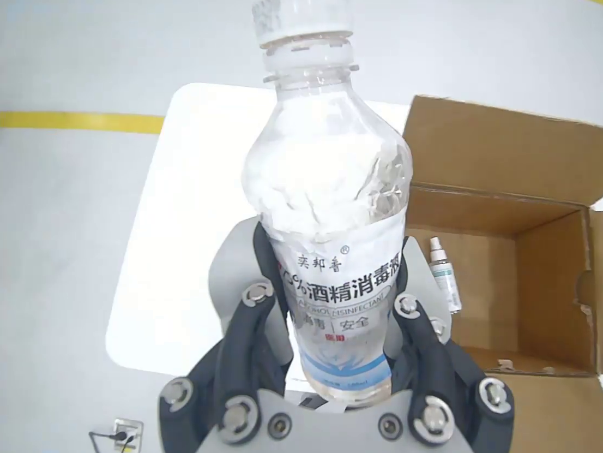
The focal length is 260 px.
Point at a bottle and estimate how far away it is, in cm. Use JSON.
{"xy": [326, 173], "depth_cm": 8.0}
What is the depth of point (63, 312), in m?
0.997
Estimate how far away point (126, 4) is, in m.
1.347
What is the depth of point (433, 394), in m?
0.064
